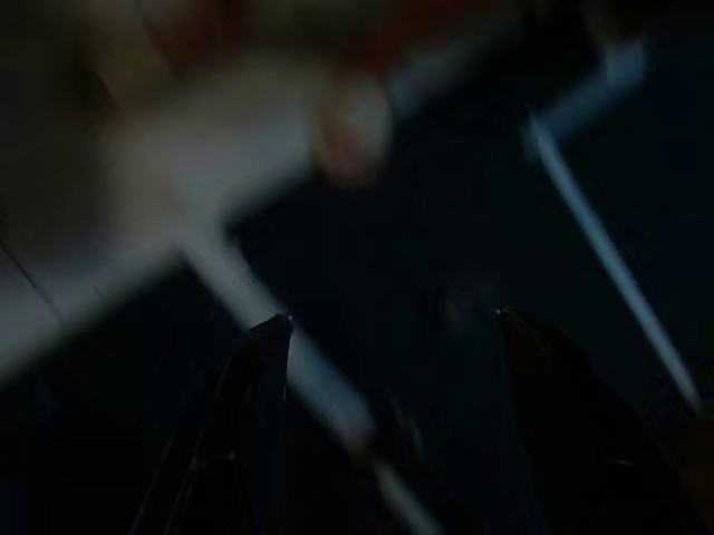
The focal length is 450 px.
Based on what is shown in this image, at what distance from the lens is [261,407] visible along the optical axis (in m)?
0.079

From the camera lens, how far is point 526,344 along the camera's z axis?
0.323 feet

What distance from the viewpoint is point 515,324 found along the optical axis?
107 millimetres

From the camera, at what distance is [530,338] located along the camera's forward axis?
0.098m

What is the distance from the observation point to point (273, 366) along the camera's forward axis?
0.093 meters

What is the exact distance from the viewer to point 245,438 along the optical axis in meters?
0.073

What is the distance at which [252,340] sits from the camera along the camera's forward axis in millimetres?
103

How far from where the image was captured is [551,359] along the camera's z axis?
0.292 ft

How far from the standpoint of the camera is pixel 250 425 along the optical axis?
0.248 ft
